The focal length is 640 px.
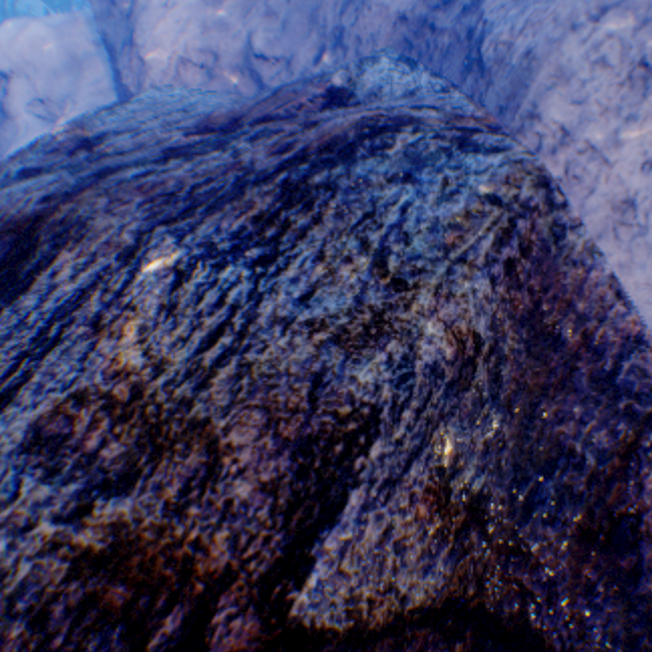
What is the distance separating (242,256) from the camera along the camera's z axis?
214 centimetres

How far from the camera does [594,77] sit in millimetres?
5044

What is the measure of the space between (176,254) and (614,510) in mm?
1666

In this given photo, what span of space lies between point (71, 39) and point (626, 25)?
7593mm

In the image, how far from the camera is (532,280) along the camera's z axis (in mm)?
2162

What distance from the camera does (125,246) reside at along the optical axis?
237cm

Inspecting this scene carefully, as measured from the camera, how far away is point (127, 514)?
5.93 feet

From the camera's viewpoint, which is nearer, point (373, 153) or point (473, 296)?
point (473, 296)

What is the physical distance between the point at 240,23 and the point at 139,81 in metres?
1.41

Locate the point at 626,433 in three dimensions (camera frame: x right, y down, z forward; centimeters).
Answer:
(103, 37, 204)

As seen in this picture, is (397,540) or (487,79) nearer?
(397,540)

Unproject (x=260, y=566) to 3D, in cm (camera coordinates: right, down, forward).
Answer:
(-15, 62, 169)

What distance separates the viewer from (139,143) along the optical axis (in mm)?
3838

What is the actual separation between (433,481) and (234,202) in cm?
126

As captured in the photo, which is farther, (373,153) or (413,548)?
(373,153)

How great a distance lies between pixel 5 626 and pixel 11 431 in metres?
0.51

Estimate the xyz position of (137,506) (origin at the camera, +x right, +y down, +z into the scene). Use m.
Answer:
(-0.48, 0.48, 1.82)

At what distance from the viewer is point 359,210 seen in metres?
2.21

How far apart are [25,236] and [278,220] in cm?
111

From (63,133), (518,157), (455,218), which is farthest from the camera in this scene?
(63,133)

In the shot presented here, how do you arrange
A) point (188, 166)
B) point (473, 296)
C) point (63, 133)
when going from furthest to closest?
point (63, 133), point (188, 166), point (473, 296)

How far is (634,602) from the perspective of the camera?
1.88 meters

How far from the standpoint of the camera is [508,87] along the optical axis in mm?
5422
